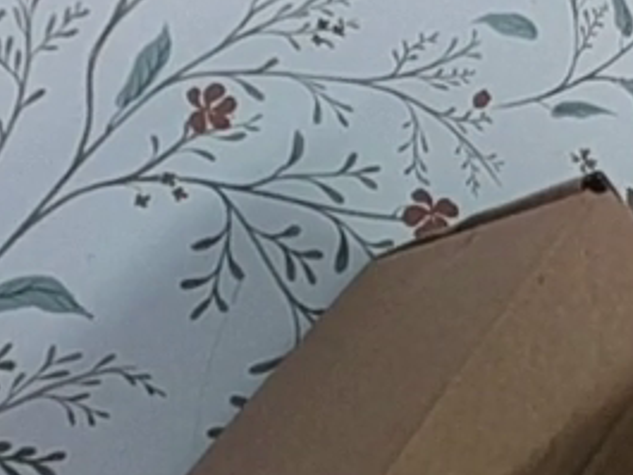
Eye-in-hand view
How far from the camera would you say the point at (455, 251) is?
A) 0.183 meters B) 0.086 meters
A) 0.183 meters
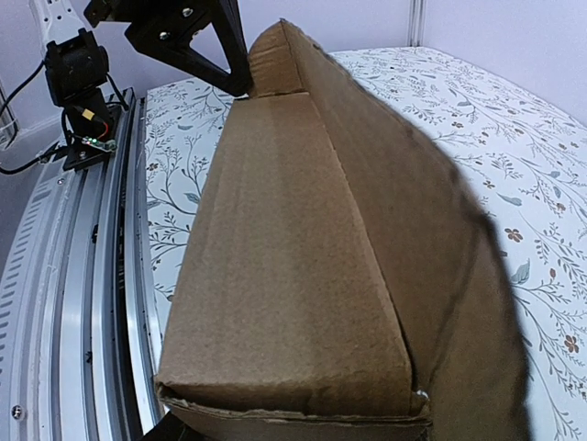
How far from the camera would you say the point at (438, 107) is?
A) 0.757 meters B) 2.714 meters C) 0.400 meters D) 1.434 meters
C) 0.400 meters
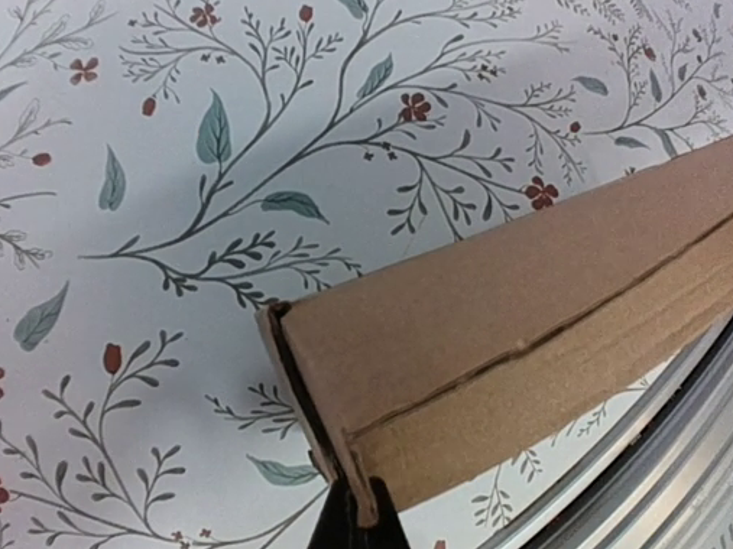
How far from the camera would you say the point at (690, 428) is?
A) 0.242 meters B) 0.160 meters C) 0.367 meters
A) 0.242 meters
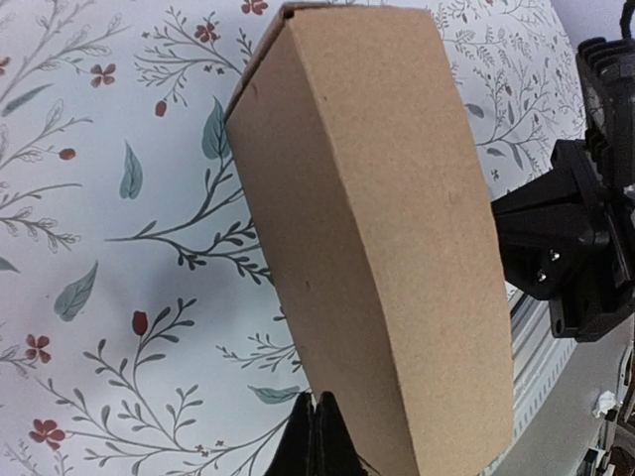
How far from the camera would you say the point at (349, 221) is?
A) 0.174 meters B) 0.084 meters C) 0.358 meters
B) 0.084 meters
